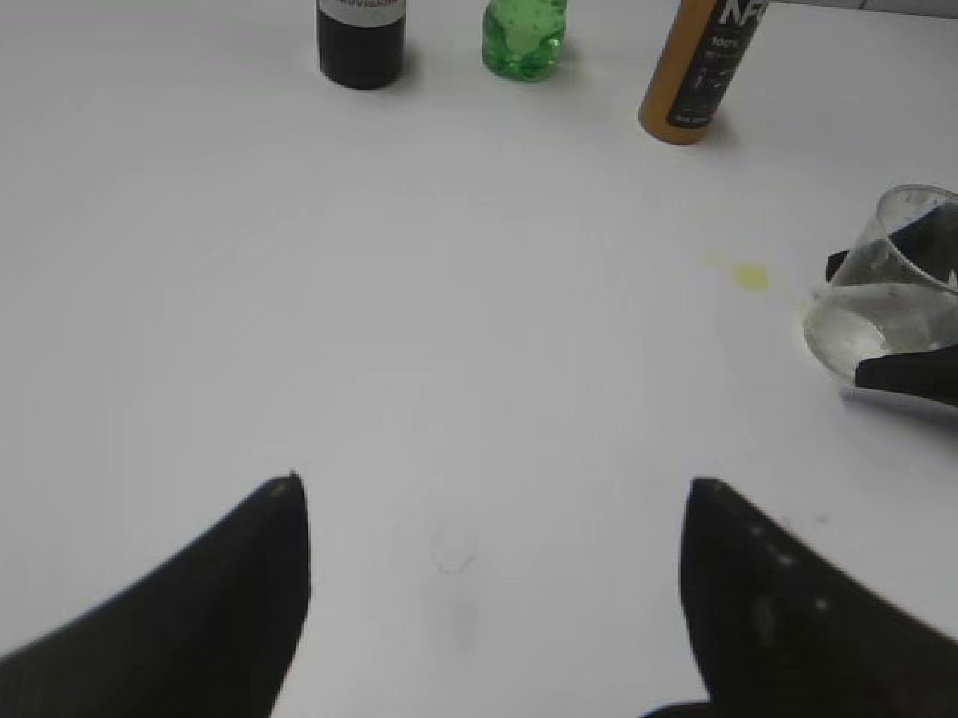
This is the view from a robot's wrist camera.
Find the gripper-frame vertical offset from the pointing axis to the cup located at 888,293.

The up/down move of the end effector in its own frame that lines it up with the cup located at 888,293 is 3.3 cm down.

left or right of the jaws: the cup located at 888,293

From the hand's current position, the cup located at 888,293 is to the right.

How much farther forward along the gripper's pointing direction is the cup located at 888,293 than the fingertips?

Only counting the approach direction, the cup located at 888,293 is forward of the fingertip plane by 24.1 cm.

